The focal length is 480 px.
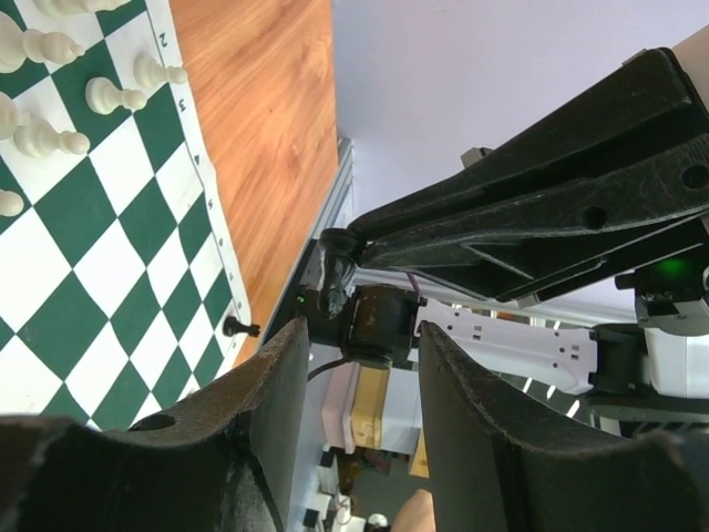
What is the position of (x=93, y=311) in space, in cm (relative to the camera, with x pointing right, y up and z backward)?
(-12.9, -2.3, -23.9)

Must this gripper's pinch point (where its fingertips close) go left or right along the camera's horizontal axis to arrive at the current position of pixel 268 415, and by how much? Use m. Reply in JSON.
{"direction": "left", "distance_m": 0.018}

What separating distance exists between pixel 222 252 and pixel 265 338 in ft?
0.525

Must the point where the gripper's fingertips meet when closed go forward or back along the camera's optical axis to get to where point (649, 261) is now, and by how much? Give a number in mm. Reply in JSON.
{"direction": "forward", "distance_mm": 37}

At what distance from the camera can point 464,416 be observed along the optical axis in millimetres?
79

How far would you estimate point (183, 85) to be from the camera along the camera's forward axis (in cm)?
28.3

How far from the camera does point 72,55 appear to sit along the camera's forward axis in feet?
0.532

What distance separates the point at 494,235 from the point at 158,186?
19.7 centimetres

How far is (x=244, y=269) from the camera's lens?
16.49 inches

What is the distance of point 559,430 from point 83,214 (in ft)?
0.734

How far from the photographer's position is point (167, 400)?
1.059 feet

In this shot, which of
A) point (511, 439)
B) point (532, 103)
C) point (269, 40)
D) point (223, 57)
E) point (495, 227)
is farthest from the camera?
point (532, 103)

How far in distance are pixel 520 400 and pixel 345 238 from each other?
0.309 ft

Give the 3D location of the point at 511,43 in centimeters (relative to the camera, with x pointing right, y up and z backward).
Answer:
(19.8, 28.0, -59.9)

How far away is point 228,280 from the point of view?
1.275 feet

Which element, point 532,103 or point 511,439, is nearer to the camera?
point 511,439

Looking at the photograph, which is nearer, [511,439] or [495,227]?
[511,439]

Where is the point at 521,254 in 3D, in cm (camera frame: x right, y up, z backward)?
(6.8, 0.5, -19.4)

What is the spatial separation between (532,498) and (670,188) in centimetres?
14.1

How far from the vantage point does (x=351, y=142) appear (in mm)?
755

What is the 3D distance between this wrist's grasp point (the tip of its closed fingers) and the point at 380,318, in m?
0.371

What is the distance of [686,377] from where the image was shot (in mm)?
412

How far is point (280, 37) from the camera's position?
0.416 metres

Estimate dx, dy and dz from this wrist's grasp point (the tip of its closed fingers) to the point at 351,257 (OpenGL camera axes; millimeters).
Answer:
(-4, 22, -17)

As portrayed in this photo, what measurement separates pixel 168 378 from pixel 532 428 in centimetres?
29.7

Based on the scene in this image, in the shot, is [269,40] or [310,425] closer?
[269,40]

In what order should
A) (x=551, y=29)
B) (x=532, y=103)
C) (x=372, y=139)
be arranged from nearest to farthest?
(x=551, y=29) < (x=532, y=103) < (x=372, y=139)
